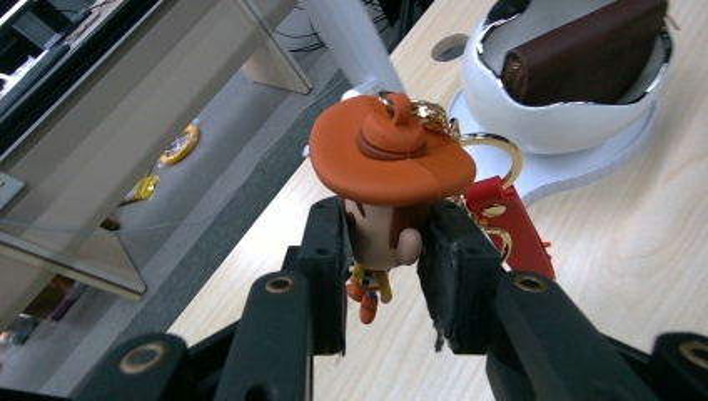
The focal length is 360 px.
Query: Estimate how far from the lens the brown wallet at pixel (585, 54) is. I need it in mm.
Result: approximately 227 millimeters
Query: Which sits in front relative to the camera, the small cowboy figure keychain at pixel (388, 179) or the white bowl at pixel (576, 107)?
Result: the small cowboy figure keychain
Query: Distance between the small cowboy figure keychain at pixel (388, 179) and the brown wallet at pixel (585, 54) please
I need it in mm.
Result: approximately 223 millimeters
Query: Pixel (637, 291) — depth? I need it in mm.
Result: approximately 230 millimeters
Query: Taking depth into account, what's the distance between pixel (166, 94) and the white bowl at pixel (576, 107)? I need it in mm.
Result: approximately 1543 millimeters
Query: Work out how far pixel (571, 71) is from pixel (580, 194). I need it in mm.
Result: approximately 99 millimeters
